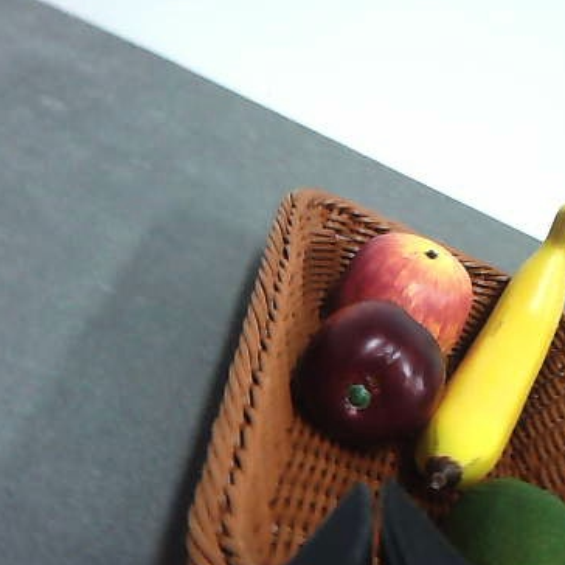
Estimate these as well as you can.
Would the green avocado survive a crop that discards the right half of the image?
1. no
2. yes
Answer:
1
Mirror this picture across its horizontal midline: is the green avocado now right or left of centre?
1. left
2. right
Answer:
2
